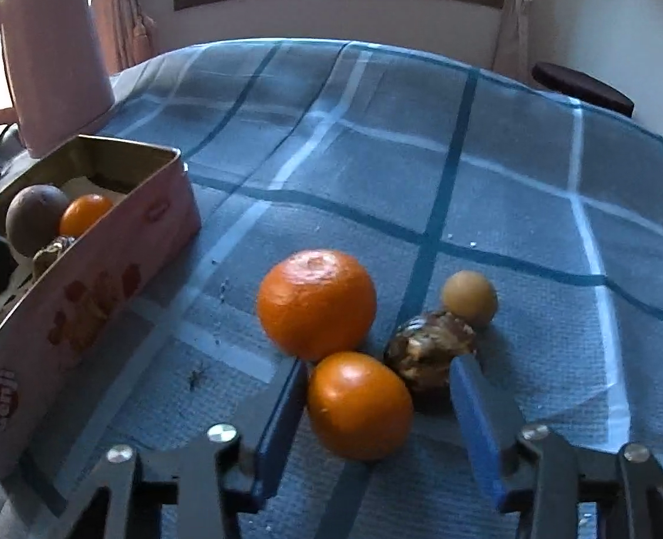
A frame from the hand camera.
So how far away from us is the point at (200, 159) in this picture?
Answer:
26.4 cm
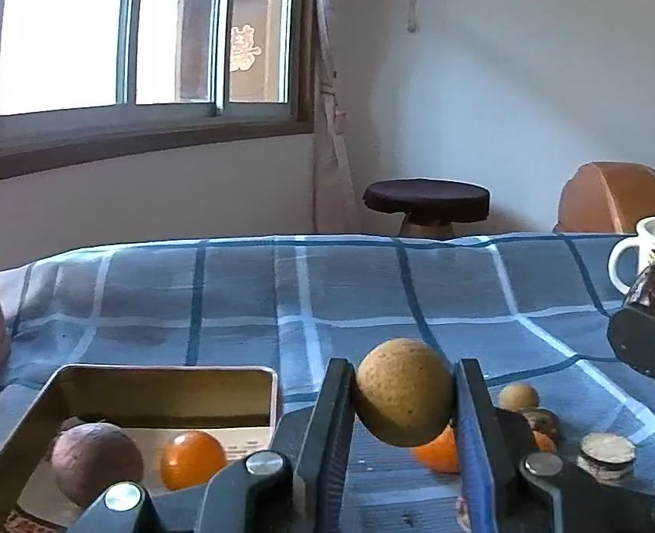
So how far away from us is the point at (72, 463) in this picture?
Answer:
19.3 cm
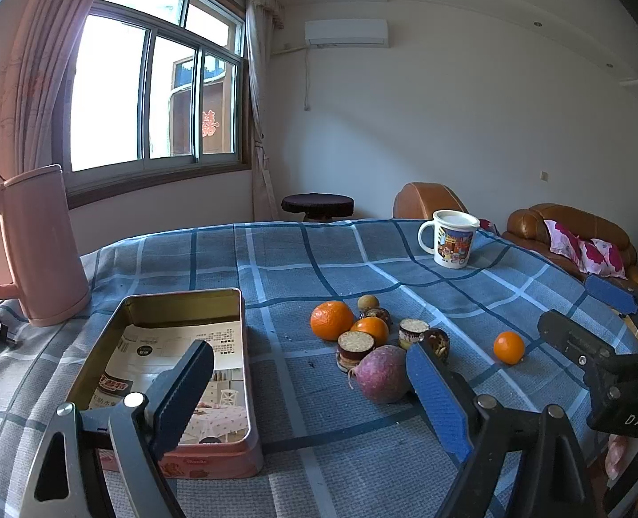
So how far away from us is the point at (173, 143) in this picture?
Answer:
150.4 cm
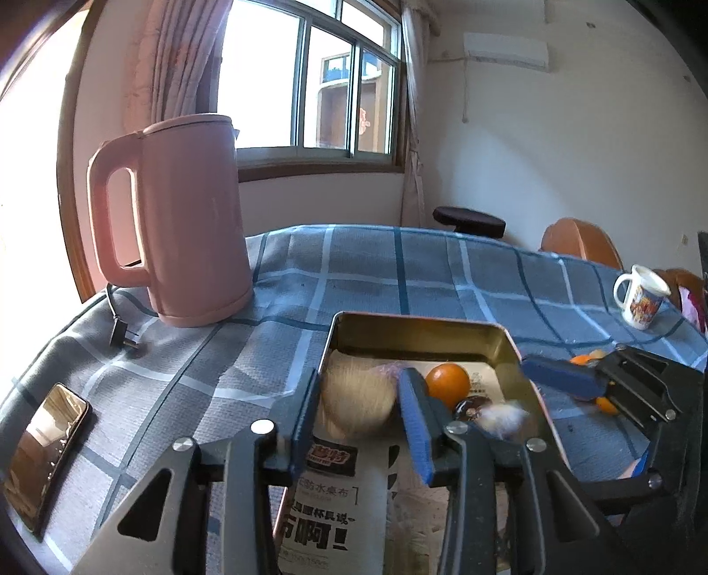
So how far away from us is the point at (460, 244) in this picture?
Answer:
39.3 cm
